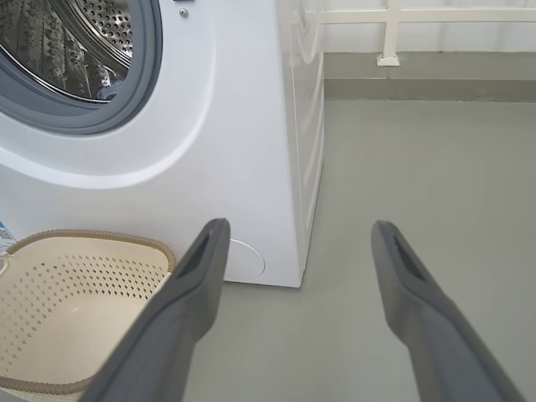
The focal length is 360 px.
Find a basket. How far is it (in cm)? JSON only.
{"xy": [47, 320], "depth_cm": 55.8}
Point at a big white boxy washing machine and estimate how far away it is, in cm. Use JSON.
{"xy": [34, 41], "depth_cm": 53.7}
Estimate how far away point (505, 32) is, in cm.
109.8
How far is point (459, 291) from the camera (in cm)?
54.9
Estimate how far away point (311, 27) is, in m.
0.509
